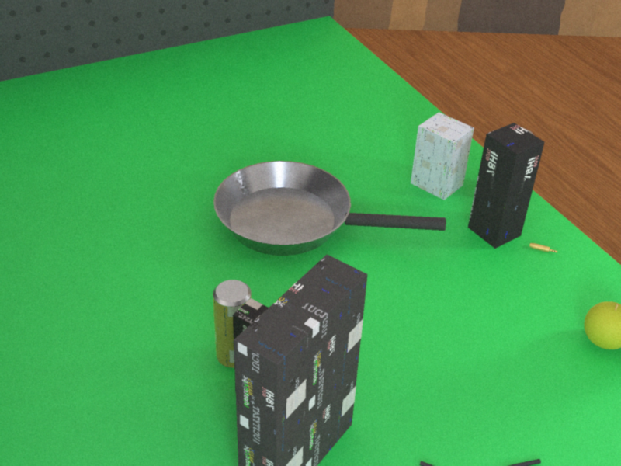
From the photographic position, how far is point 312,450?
3.498ft

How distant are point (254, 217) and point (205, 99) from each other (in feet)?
1.40

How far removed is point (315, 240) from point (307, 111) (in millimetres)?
475

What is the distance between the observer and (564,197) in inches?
109.65

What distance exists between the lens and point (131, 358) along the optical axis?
4.068 ft

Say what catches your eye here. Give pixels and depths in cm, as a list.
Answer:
- box [300, 369]: 92.7 cm

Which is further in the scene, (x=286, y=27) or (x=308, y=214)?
(x=286, y=27)

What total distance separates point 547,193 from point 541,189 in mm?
26

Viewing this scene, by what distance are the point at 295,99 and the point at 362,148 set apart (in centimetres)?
23.1

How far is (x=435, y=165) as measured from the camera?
153.6 cm

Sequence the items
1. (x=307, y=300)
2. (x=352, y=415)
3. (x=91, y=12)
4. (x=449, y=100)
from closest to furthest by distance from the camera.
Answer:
(x=307, y=300) → (x=352, y=415) → (x=91, y=12) → (x=449, y=100)

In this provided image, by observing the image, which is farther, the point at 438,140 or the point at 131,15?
the point at 131,15

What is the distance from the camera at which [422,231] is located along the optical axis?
4.887 ft

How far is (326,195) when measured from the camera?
5.049 ft

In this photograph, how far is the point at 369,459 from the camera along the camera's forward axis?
1118 millimetres

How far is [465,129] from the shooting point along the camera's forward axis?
4.963 ft

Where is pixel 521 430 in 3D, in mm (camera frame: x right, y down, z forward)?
(292, 273, 1163)

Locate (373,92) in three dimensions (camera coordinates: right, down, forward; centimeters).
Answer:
(14.0, -30.9, 185.6)
